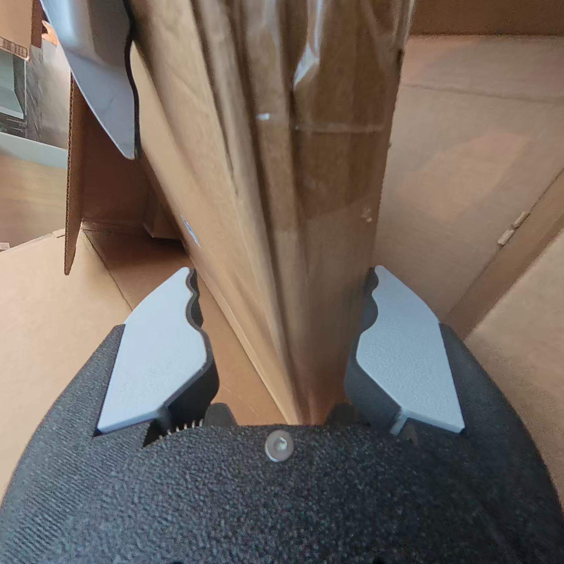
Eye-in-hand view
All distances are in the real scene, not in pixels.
A straight line from point <89, 297> to point <407, 77> would be 48 centimetres long.
Of point <96, 413> and point <43, 20>, the camera is farther from point <43, 20>.
By my estimate, point <244, 175> is 6 centimetres from the camera.
Comparing point <89, 297> with point <407, 77>, the object at greater depth is point <89, 297>.
From the viewpoint of this photo, point <542, 127> is 21 centimetres away.
Point <172, 493> has a depth from the camera of 4 centimetres.
